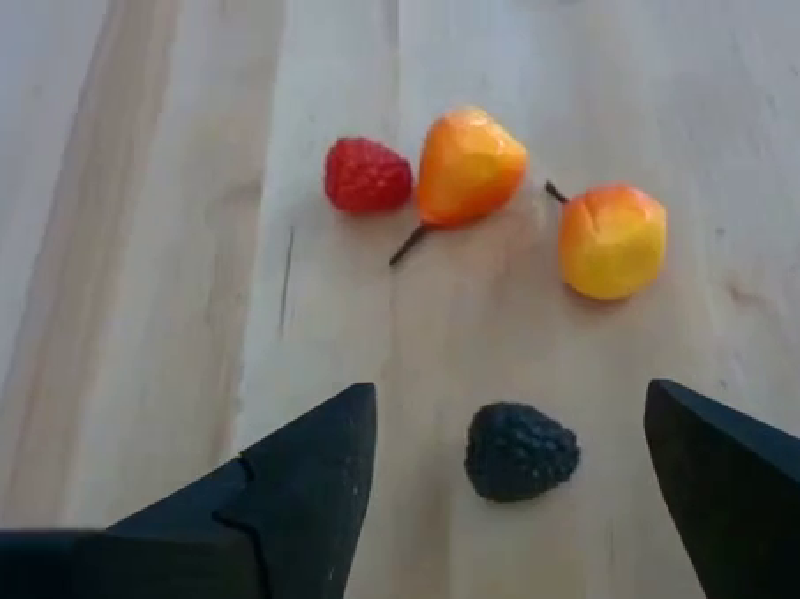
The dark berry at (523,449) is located 1.0 inches from the end effector's fingertips.
